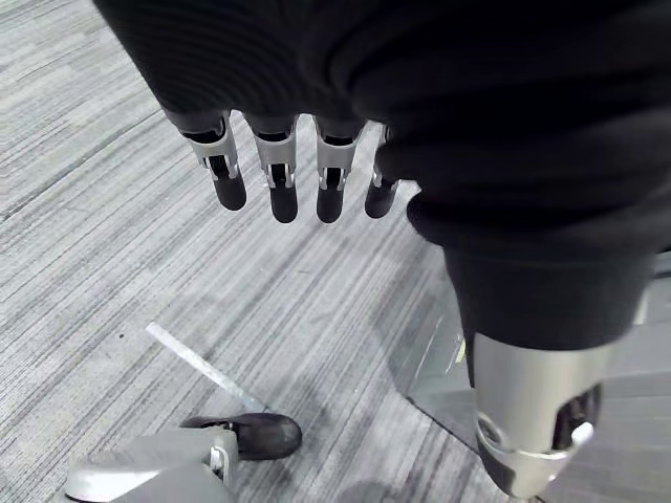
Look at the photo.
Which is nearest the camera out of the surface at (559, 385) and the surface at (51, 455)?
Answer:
surface at (559, 385)
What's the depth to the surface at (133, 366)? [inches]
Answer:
19.8
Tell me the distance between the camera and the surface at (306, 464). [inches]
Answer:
19.9
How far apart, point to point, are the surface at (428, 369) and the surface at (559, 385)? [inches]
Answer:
22.0
